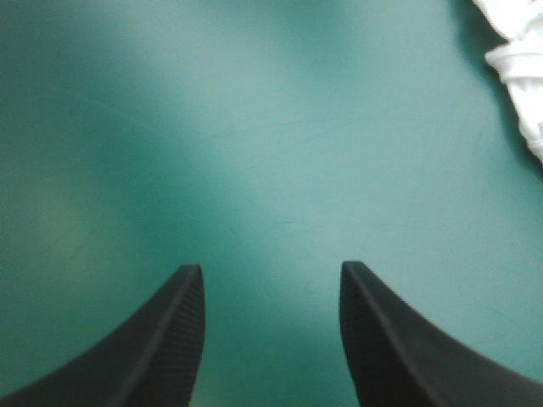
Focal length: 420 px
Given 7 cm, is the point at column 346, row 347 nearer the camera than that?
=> No
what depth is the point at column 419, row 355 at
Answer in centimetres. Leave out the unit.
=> 7.2
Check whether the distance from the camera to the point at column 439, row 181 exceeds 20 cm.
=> Yes
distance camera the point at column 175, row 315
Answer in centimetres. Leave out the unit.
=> 9.0
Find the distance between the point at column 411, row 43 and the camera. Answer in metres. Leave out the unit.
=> 0.380
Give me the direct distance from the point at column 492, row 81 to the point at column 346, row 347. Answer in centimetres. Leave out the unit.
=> 32.9
